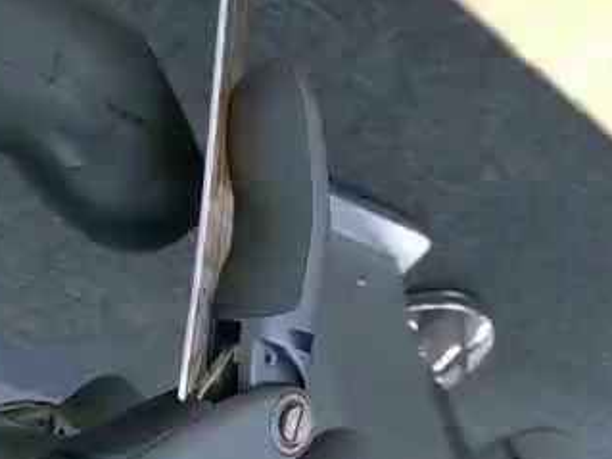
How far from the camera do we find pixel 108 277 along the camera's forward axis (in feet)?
4.51

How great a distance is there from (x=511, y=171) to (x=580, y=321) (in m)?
0.56

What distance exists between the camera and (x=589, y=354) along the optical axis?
1.96 meters

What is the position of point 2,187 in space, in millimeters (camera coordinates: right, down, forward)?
(-450, -63, 1189)

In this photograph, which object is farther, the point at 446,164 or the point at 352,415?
the point at 446,164

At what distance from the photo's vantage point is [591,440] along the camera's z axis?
2301mm

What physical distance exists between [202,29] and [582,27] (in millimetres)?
913

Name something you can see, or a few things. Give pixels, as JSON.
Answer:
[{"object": "card", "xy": [229, 50]}]

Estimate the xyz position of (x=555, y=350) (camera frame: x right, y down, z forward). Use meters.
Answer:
(0.545, 0.270, 1.915)

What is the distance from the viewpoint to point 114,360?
5.050ft

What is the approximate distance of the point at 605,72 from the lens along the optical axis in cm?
24.5

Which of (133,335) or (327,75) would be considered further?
(133,335)

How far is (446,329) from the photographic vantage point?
1.71 meters

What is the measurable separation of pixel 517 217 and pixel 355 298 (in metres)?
0.40

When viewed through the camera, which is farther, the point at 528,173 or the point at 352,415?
the point at 528,173

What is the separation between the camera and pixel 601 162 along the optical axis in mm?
1481

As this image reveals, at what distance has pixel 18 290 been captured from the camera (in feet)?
4.44

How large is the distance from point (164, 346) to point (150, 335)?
4.6 cm
